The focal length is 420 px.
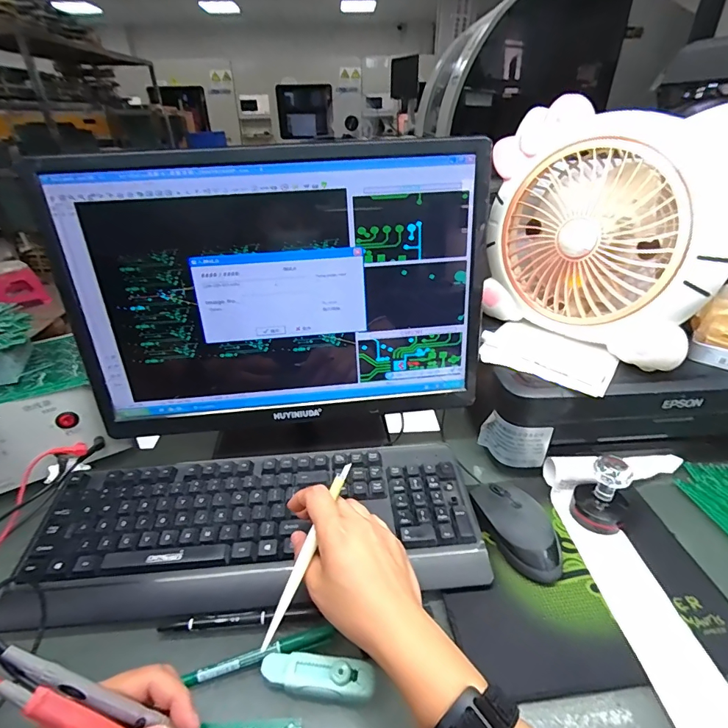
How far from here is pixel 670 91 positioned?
2043mm

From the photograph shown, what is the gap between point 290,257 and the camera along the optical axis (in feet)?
1.45

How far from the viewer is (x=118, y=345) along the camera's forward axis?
463 millimetres

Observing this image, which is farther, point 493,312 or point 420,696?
point 493,312

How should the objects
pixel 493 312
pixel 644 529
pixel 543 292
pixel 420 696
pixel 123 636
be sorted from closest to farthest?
1. pixel 420 696
2. pixel 123 636
3. pixel 644 529
4. pixel 543 292
5. pixel 493 312

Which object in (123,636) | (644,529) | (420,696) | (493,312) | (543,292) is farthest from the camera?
(493,312)

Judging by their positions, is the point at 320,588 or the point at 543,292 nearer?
the point at 320,588

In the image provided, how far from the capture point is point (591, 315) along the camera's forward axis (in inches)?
19.25

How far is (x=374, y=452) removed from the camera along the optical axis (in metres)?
0.49

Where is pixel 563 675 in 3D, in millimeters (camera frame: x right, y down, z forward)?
(158, 247, 332)

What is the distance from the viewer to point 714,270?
1.319 feet

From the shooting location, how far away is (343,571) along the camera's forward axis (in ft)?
0.98

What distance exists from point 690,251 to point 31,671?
1.980 feet

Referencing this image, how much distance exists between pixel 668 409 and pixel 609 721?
0.31 metres

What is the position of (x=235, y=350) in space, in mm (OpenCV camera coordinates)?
(-146, -16, 477)

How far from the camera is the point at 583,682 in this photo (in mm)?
327

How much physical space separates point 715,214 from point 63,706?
2.041 ft

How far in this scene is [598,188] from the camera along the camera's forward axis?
53.5 centimetres

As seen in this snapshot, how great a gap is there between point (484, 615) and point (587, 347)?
329 mm

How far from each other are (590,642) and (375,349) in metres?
0.34

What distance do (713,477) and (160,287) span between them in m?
0.67

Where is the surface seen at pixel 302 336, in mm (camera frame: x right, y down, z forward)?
(-70, -31, 474)

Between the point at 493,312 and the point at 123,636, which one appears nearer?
the point at 123,636
